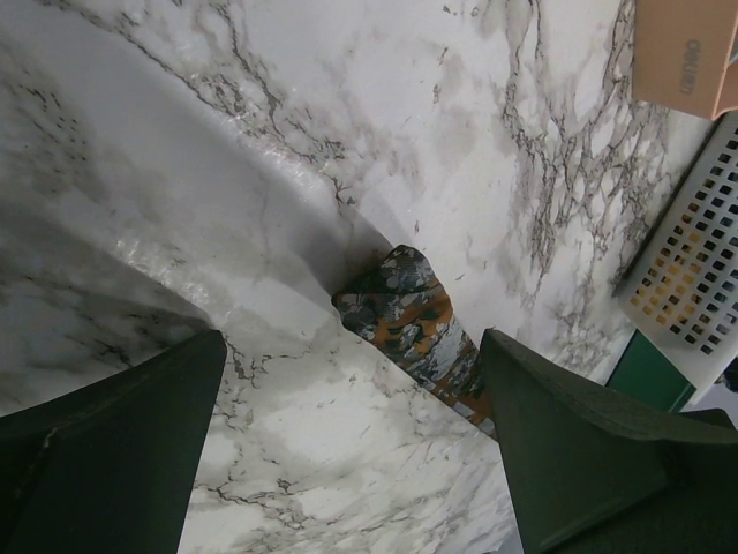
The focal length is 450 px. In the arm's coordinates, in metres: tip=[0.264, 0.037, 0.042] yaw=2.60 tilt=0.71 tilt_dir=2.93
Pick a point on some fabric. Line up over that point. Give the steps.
Fabric: at (396, 306)
Spot straight below the gripper: (341, 329)
Offset right in the image: about 0.017 m
Offset up in the image: about 0.007 m
Image right, in the arm's axes = (cos(yaw), sin(yaw)) = (cos(2.60), sin(2.60)) = (-0.857, 0.516)
Image up, in the arm's axes = (-sin(yaw), cos(yaw)) = (-0.516, -0.857)
Move = offset right * image right + offset up * image up = 0.017 * (-0.857, 0.516) + 0.007 * (-0.516, -0.857) = (-0.018, 0.003) m
Target = tip + move = (0.264, 0.037) + (-0.018, 0.003) = (0.246, 0.040) m
Length of the move = sqrt((-0.018)^2 + 0.003^2) = 0.018 m
Already lined up (within 0.02 m)? 0.018 < 0.02, so yes
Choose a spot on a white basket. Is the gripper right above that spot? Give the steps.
White basket: at (677, 293)
Spot straight below the gripper: (341, 329)
Offset right in the image: about 0.324 m
Offset up in the image: about -0.135 m (as if seen from straight overhead; perspective puts the point's pixel above the landing spot)
Image right, in the arm's axes = (cos(yaw), sin(yaw)) = (cos(2.60), sin(2.60)) = (-0.857, 0.516)
Image up, in the arm's axes = (-sin(yaw), cos(yaw)) = (-0.516, -0.857)
Move = offset right * image right + offset up * image up = 0.324 * (-0.857, 0.516) + (-0.135) * (-0.516, -0.857) = (-0.208, 0.283) m
Target = tip + move = (0.264, 0.037) + (-0.208, 0.283) = (0.056, 0.320) m
Length of the move = sqrt((-0.208)^2 + 0.283^2) = 0.351 m
Lined up (within 0.02 m)? 0.351 >= 0.02, so no
